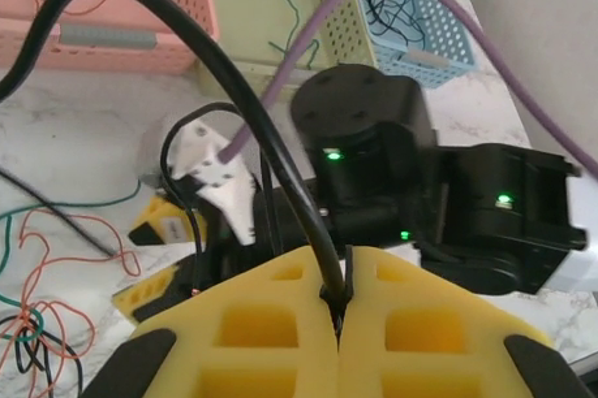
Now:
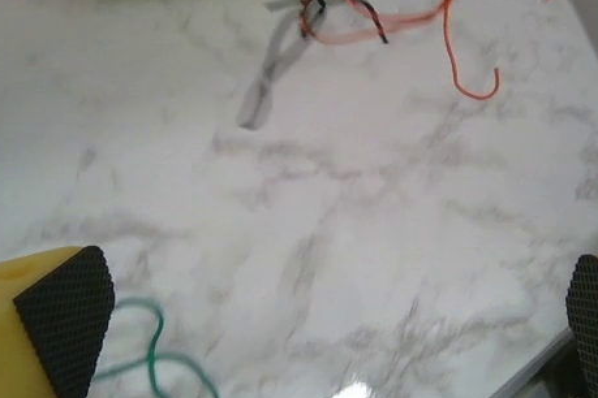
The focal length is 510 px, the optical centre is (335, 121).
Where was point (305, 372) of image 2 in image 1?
hidden
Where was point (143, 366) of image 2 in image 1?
hidden
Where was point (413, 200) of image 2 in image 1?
hidden
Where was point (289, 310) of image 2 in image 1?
hidden
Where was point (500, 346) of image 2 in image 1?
hidden
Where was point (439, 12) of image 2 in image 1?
hidden
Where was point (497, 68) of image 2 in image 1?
hidden
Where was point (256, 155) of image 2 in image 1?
hidden
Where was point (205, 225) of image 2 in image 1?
hidden
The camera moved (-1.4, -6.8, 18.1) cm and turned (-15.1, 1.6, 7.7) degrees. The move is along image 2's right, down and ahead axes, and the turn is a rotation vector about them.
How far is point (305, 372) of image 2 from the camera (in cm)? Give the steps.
In image 1: hidden, so can't triangulate
Depth: about 33.9 cm
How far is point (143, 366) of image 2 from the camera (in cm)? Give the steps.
In image 1: hidden, so can't triangulate
Depth: about 29.2 cm
